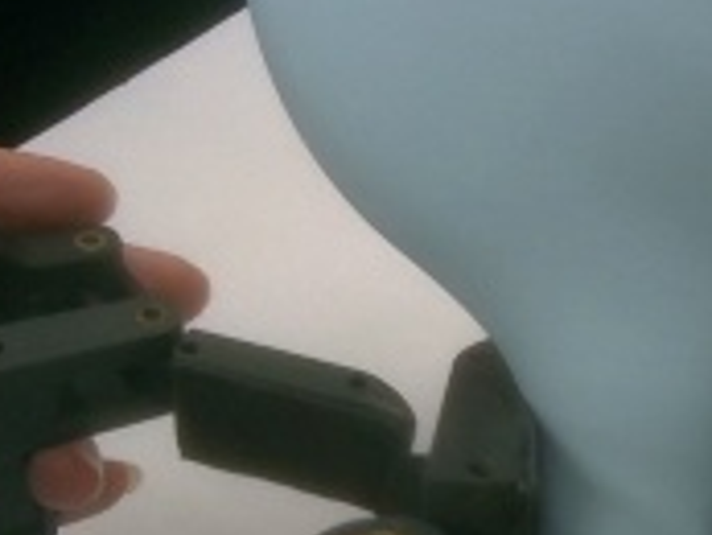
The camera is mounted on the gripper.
the spot at pixel (x=500, y=216) range from camera:
7.5cm
the spot at pixel (x=104, y=450) range from camera:
29.3cm
the spot at pixel (x=166, y=425) camera depth:
29.0cm
closer to camera (the spot at pixel (x=541, y=47) vs the spot at pixel (x=96, y=141)):
The spot at pixel (x=541, y=47)
the spot at pixel (x=541, y=18) camera range:
6.7cm
the spot at pixel (x=504, y=504) depth from viewpoint:
7.0cm
